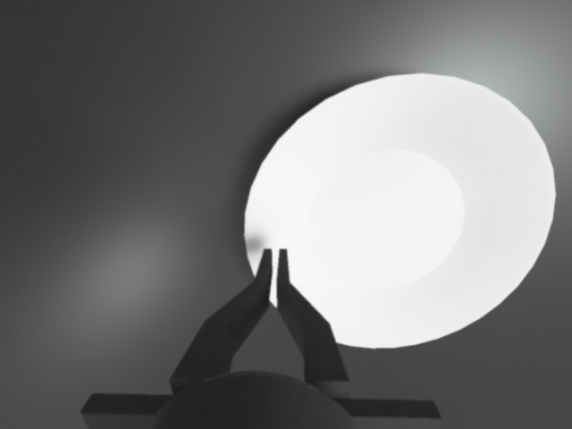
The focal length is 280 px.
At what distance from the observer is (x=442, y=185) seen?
0.175 meters

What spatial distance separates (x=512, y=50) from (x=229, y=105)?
159 mm

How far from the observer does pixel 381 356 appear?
0.240 metres

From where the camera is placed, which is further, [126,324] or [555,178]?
[126,324]

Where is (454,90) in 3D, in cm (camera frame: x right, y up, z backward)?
(8.5, 6.2, -13.8)

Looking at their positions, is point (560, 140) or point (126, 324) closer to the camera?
point (560, 140)

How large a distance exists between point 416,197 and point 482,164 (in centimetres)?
4.0

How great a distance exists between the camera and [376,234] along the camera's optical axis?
190mm

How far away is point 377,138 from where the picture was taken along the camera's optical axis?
162 mm

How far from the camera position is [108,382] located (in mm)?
268

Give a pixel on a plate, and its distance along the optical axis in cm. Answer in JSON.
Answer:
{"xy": [404, 207], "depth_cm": 18.1}

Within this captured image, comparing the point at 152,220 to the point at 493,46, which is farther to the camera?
the point at 152,220

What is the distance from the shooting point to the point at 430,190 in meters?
0.176

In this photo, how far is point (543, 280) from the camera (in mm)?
203

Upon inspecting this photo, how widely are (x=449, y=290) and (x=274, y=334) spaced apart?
0.141m

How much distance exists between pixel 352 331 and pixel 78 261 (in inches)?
8.56

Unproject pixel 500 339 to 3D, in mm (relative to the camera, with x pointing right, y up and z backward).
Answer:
(177, -103, -227)

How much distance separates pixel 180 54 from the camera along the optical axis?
0.155m
